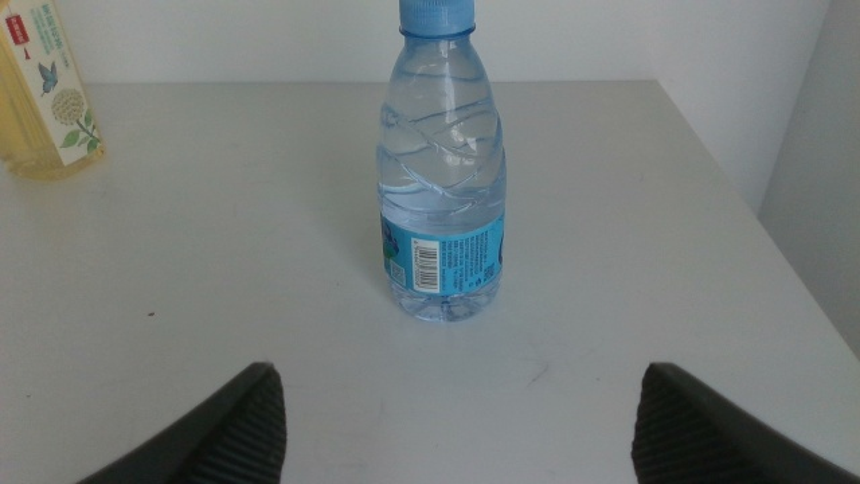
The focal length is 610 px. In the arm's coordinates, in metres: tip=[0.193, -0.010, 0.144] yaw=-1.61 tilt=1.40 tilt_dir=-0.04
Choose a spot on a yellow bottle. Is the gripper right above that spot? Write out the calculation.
Yellow bottle: at (40, 94)
Where the gripper would land: below the picture
Error right in the picture ~ -0.284 m
Error up in the picture ~ 0.339 m
Picture right, in the arm's axes = (cos(yaw), sin(yaw)) = (cos(-1.61), sin(-1.61)) = (-0.039, -0.999)
Picture up, in the arm's axes = (-sin(yaw), cos(yaw)) = (0.999, -0.039)
Move = error right * picture right + error up * picture up = -0.284 * (-0.039, -0.999) + 0.339 * (0.999, -0.039) = (0.350, 0.270) m
Goal = tip + move = (0.193, -0.010) + (0.350, 0.270) = (0.543, 0.260) m
Length of the move = sqrt(0.350**2 + 0.270**2) = 0.442 m
Lined up (within 0.02 m)? 0.442 >= 0.02, so no
